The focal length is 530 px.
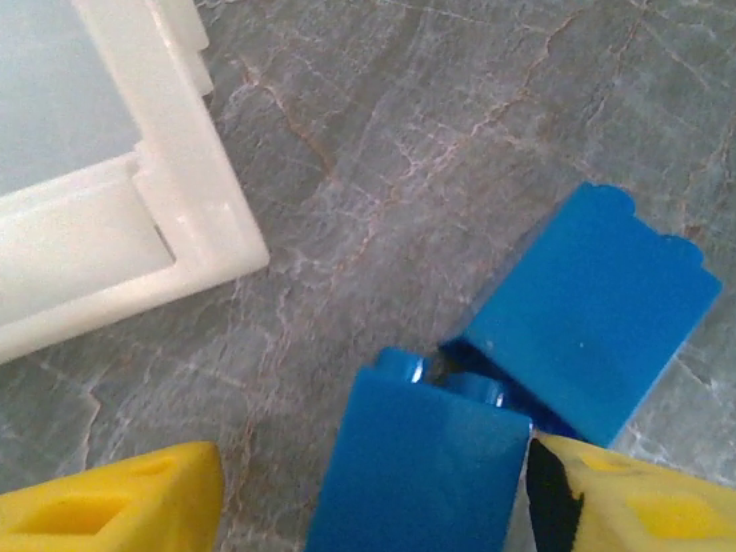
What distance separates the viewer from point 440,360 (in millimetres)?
123

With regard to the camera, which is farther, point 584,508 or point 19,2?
point 19,2

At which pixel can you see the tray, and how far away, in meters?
[198,206], 0.086 meters

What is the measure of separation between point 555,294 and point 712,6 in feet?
0.36

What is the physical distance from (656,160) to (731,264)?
0.03 metres

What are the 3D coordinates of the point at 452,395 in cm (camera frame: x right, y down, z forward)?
(1.4, 2.0, 9.0)

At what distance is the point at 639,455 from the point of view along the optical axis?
0.12 m

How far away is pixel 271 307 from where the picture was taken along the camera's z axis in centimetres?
12.5

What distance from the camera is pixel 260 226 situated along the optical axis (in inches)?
5.05

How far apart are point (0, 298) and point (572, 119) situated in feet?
0.43

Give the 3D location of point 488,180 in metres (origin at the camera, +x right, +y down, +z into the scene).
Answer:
(0.030, -0.024, 0.131)

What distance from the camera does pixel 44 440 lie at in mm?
118

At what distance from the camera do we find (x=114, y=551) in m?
0.06

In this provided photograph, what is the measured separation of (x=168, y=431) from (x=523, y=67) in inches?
4.98

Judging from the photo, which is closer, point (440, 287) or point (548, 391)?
point (548, 391)

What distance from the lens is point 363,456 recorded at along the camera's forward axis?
88 millimetres

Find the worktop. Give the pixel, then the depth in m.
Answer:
[478, 112], 0.135 m

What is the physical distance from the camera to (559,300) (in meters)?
0.09

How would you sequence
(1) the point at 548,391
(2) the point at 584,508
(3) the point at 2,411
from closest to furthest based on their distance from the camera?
(2) the point at 584,508, (1) the point at 548,391, (3) the point at 2,411
